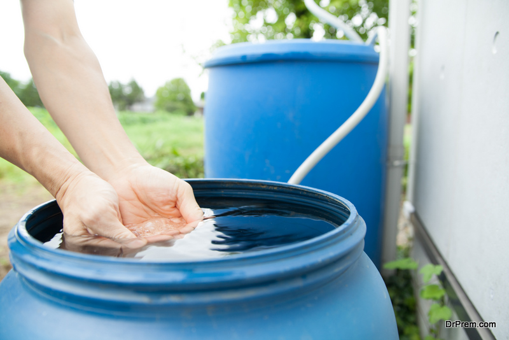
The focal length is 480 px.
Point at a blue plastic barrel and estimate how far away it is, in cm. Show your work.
Position in the image: (299, 120)
Edges: (208, 60), (383, 177)
Size in the image = √((383 − 208)² + (177 − 60)²) = 211 px
Physical size ≈ 68.2 cm
Distance from the camera = focal length × physical size ÷ size in the image = 480 × 68.2 ÷ 211 = 155.1 cm
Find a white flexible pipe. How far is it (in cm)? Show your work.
Position in the image: (353, 117)
Edges: (298, 183), (386, 29)
Size in the image = √((386 − 298)² + (183 − 29)²) = 177 px
Physical size ≈ 49.7 cm
Distance from the camera = focal length × physical size ÷ size in the image = 480 × 49.7 ÷ 177 = 134.8 cm
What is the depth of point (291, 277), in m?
0.716
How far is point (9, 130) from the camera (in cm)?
97.8
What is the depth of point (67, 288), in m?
0.719
